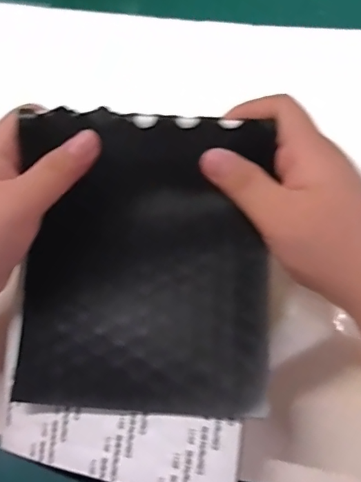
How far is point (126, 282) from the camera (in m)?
0.250
